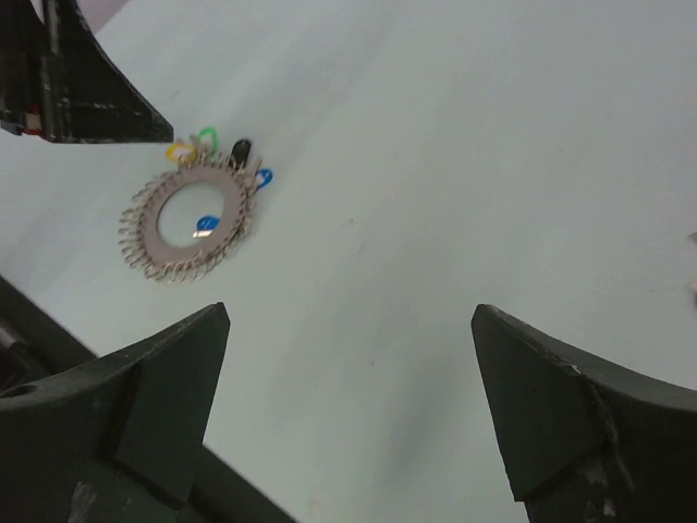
how far away is point (342, 366) from the camera in this shot
Reply in plain English.

The distance between the lens and point (342, 366) is 37.3 centimetres.

how far apart point (338, 196) and point (353, 95)
Reply in plain English.

Measured in 3D, the distance from point (338, 196) to point (353, 95) is 14.1 centimetres.

whats closer to the camera point (627, 488) or point (407, 434)
Reply in plain English.

Looking at point (627, 488) and point (407, 434), what sits nearer the lens is point (627, 488).

